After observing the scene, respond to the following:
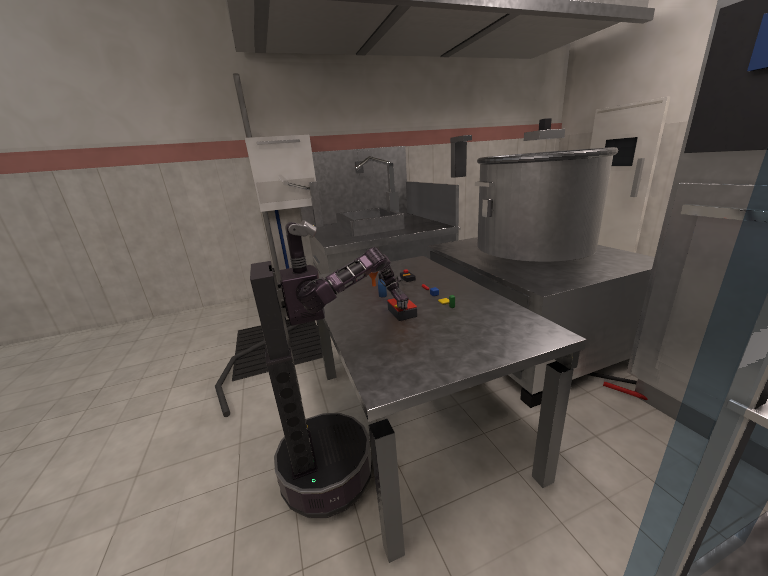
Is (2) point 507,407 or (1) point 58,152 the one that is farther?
(1) point 58,152

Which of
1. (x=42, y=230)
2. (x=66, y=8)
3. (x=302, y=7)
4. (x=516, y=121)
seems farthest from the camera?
(x=516, y=121)

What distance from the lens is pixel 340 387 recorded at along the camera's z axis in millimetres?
2602

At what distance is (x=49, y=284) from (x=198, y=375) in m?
2.523

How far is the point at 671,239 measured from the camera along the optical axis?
1.799 m

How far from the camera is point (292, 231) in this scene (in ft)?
4.297

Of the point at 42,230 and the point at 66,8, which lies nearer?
the point at 66,8

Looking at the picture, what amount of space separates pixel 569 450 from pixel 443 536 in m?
0.929

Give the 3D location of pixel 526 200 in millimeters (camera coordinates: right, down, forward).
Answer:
(996, -612, 2239)

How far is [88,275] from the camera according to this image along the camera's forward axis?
12.630 ft

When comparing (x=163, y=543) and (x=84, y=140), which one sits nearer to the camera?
(x=163, y=543)

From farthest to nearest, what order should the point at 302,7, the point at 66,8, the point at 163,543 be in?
the point at 66,8
the point at 302,7
the point at 163,543

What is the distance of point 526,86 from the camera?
5059 mm

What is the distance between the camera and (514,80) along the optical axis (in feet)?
16.263

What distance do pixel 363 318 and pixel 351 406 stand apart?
3.233ft

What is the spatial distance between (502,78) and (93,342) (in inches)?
256.49

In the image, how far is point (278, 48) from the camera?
11.908 feet

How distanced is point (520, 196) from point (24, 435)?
4.014 metres

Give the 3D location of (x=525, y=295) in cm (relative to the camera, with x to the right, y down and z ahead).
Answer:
(90.0, 4.8, 203.7)

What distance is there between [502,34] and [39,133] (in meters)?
5.176

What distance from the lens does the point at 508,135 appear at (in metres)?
5.201

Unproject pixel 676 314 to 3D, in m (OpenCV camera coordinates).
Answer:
(1.676, 0.152, 1.835)

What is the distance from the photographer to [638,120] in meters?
4.294
